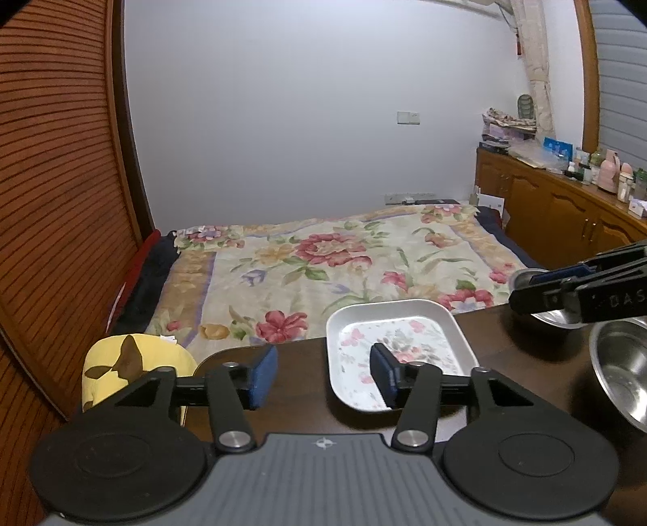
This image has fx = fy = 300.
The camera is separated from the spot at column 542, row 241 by 1.41 m.
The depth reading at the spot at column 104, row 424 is 0.05 m.
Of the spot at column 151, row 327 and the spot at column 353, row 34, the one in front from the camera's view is the spot at column 151, row 327.
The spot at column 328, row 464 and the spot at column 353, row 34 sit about 2.10 m from each other.
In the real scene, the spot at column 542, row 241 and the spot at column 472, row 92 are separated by 1.18 m, point to point.
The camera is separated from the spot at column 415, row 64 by 1.56 m.
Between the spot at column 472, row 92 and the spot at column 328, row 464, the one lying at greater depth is the spot at column 472, row 92.
